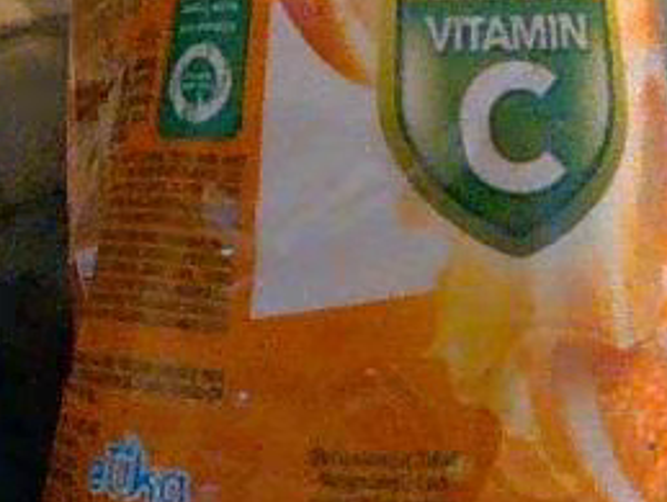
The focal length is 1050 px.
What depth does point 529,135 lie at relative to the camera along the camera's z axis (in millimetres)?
66

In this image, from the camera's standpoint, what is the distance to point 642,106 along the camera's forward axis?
68mm

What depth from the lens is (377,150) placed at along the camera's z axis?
65 mm

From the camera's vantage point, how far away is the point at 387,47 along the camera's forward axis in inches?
2.58

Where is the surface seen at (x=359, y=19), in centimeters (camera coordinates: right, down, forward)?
(0.2, -1.5, 6.6)

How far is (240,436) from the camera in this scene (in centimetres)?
6.3

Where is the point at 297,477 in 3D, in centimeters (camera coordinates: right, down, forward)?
(-0.2, 1.3, 6.2)

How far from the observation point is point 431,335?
6.3 centimetres

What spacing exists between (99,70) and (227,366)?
26mm

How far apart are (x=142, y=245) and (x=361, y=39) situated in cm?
1.9

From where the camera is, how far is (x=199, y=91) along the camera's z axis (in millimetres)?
67

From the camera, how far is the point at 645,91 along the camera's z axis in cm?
6.8

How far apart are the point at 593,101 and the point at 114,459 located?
3.8 cm

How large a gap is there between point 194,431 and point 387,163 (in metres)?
0.020

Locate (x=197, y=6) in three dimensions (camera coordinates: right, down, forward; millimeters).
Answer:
(-9, -16, 68)

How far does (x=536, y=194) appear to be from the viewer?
0.215 ft
